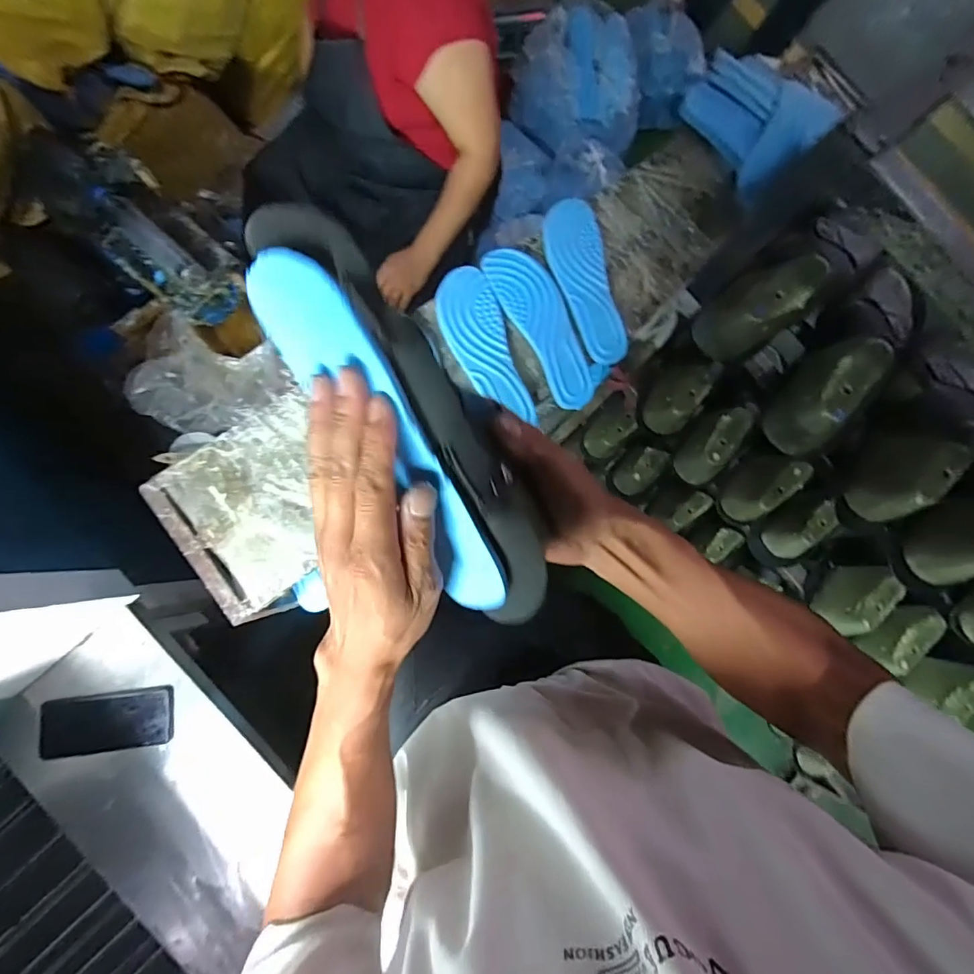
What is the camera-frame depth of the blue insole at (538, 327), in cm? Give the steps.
Edge pixels: (500, 248), (588, 402)
Physical size parallel to the image plane: about 23.7 cm
Apparent size = sqrt((588 - 500)^2 + (402 - 248)^2) = 177 px
Focal length: about 490 px
Distance = focal length * physical size / apparent size = 490 * 23.7 / 177 = 65.6 cm
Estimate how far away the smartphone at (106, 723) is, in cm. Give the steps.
Edge pixels: (39, 731), (174, 715)
Physical size parallel to the image plane: about 18.5 cm
Apparent size = sqrt((174 - 39)^2 + (731 - 715)^2) = 136 px
Distance = focal length * physical size / apparent size = 490 * 18.5 / 136 = 66.7 cm
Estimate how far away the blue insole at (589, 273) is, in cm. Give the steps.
Edge pixels: (563, 200), (607, 367)
Physical size parallel to the image plane: about 23.9 cm
Apparent size = sqrt((607 - 563)^2 + (367 - 200)^2) = 173 px
Distance = focal length * physical size / apparent size = 490 * 23.9 / 173 = 67.7 cm
